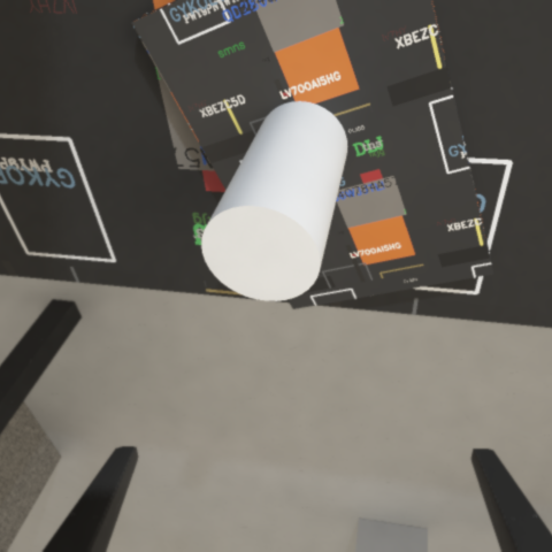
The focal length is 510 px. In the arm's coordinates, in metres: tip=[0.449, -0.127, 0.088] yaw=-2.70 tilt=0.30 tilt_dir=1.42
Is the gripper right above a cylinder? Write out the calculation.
Cylinder: pixel (278, 205)
Going straight down, the gripper lands at: (360, 161)
Gap right in the image ~ -0.023 m
Gap up in the image ~ 0.027 m (as if seen from straight overhead; perspective puts the point's pixel below the landing spot)
Image right, in the arm's axes = (cos(yaw), sin(yaw)) = (cos(-2.70), sin(-2.70)) = (-0.904, -0.427)
Image up, in the arm's axes = (-sin(yaw), cos(yaw)) = (0.427, -0.904)
Move = gap right * image right + gap up * image up = -0.023 * (-0.904, -0.427) + 0.027 * (0.427, -0.904) = (0.032, -0.015) m
Target = tip + move = (0.449, -0.127) + (0.032, -0.015) = (0.481, -0.142) m
Distance to move = sqrt(0.032**2 + (-0.015)**2) = 0.035 m
Lined up (within 0.02 m)? 0.035 >= 0.02, so no
